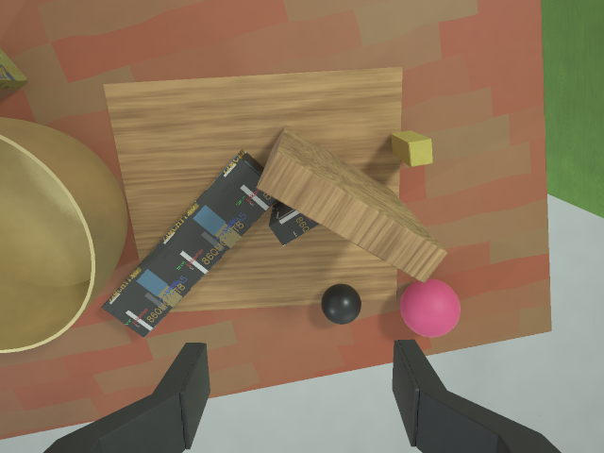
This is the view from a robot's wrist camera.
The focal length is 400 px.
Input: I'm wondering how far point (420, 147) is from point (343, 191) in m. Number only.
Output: 0.124
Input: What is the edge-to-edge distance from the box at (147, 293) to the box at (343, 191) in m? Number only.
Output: 0.021
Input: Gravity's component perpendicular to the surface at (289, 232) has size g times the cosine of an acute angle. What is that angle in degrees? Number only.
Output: 0
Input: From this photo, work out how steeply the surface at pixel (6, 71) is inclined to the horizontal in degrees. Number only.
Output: 90
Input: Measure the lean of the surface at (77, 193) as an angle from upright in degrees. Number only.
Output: 0
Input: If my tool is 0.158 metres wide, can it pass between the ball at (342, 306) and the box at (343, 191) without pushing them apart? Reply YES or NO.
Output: NO
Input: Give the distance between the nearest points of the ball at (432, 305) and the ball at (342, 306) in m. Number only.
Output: 0.041
